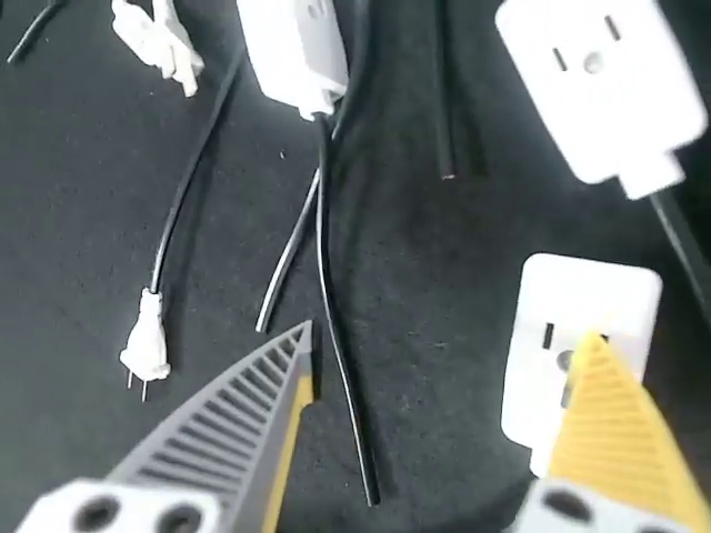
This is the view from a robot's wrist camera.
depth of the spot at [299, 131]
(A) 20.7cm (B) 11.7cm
A
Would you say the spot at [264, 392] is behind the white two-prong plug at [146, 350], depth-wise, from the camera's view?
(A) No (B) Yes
A
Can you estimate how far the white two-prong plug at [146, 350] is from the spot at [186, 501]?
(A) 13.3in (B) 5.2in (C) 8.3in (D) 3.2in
C
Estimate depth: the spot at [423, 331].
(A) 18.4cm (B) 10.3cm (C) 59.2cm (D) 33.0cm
A
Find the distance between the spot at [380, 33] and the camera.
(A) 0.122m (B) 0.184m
B
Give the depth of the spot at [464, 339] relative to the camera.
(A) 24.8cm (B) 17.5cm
B
